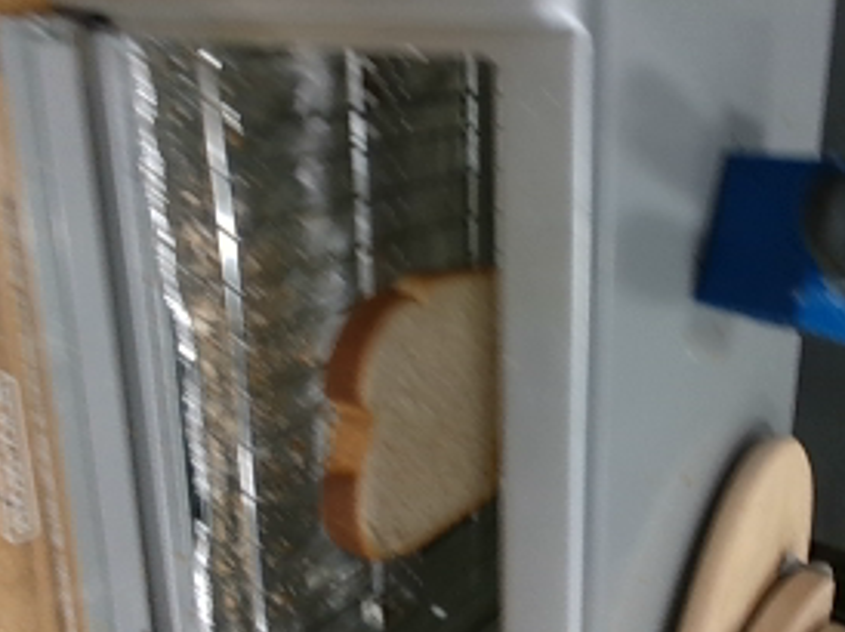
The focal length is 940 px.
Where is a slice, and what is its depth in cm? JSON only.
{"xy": [414, 362], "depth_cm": 35.3}
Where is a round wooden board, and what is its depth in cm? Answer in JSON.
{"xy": [763, 519], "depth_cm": 35.4}
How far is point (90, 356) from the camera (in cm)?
33.2
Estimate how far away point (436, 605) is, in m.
0.463
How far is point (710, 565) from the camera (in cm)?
33.1
